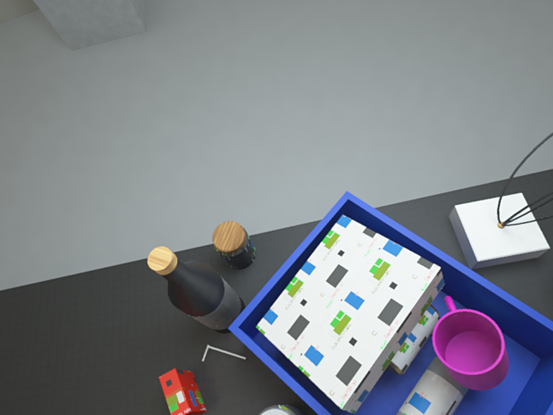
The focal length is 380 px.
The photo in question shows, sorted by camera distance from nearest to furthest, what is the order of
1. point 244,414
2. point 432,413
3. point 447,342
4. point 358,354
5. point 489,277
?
point 358,354
point 432,413
point 447,342
point 244,414
point 489,277

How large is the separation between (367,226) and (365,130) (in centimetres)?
142.9

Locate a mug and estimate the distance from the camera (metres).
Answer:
(471, 348), 0.564 metres

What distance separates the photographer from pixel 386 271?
21.60 inches

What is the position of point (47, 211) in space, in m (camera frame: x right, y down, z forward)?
(-1.239, 0.022, 2.082)

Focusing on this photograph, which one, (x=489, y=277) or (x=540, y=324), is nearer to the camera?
(x=540, y=324)

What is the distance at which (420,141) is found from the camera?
193.7 cm

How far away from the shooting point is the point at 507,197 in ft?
2.268

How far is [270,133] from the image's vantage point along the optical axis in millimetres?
2100

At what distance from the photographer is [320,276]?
589 mm

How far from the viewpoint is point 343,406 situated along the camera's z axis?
1.584ft

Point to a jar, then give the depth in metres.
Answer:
[234, 245], 0.670 metres

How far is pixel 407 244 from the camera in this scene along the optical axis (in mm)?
631

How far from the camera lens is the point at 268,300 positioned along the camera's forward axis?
0.632 metres

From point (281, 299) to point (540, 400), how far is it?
1.233ft

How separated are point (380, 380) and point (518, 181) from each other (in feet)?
1.540

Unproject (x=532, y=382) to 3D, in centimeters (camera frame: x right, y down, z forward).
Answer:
(38.7, 26.5, 57.7)

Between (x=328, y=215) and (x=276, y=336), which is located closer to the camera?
(x=276, y=336)

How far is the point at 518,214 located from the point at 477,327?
0.713 feet

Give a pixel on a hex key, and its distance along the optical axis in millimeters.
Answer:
[222, 351], 684 millimeters

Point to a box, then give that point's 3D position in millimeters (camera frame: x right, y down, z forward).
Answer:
(351, 310), at (106, 145, 542)
